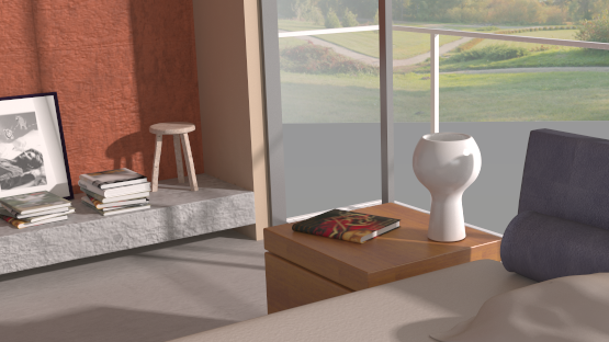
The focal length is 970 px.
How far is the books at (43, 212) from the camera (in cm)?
470.0
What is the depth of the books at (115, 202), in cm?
489.1
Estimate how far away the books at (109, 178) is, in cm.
488.7
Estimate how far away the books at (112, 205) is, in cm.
491.8
